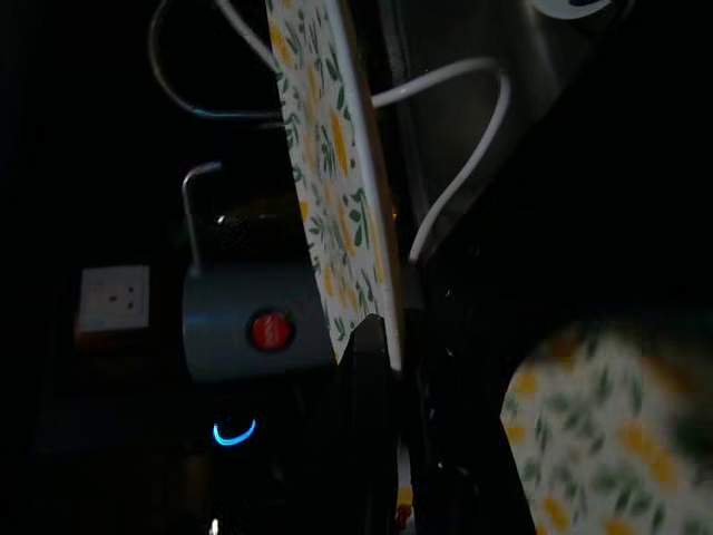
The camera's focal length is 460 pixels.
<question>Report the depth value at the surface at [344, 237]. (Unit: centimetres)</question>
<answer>14.8 cm</answer>
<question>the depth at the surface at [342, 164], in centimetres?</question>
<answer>12.5 cm</answer>
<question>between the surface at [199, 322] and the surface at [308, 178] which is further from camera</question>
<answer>the surface at [199, 322]</answer>
